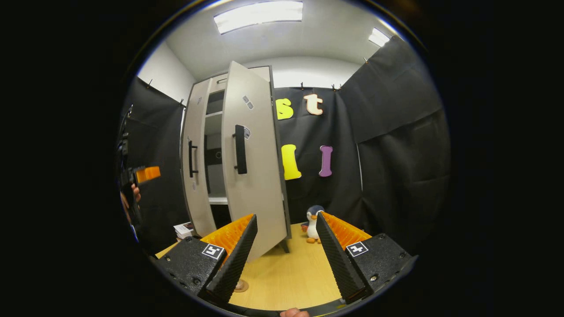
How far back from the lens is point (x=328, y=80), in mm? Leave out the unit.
1052
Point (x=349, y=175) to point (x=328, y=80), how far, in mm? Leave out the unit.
1167
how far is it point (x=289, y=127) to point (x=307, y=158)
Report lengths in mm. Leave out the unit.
314
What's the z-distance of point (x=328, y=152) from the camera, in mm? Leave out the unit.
1036
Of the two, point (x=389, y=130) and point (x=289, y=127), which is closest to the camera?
point (x=389, y=130)
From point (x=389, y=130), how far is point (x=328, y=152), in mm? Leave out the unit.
563
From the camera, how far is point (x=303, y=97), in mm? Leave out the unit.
1013
